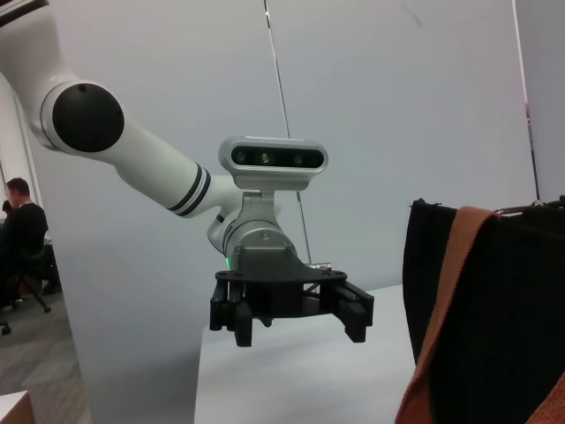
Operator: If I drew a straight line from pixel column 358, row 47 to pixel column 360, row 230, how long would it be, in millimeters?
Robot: 302 mm
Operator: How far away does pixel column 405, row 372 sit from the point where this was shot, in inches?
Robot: 22.2 in
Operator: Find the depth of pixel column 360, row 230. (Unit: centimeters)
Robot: 90.6 cm
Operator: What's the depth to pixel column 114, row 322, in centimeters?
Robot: 86.6 cm
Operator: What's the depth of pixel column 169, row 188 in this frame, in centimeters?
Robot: 55.7 cm
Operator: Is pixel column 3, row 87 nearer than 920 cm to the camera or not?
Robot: yes
